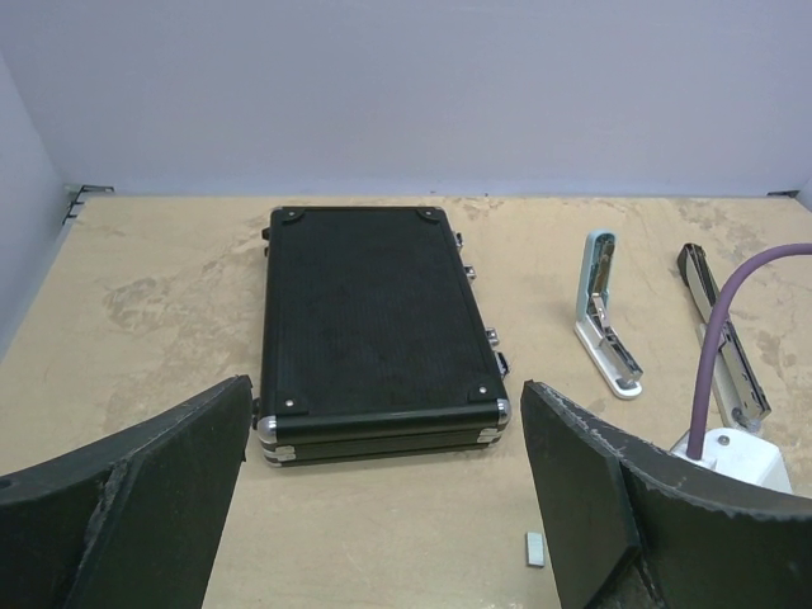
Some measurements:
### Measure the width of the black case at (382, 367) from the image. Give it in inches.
7.8 inches

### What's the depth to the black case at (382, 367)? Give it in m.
0.421 metres

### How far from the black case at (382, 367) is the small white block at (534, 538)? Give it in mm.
184 millimetres

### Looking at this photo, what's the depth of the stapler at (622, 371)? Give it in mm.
502 millimetres

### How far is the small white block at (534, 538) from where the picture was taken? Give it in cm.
39.2 centimetres

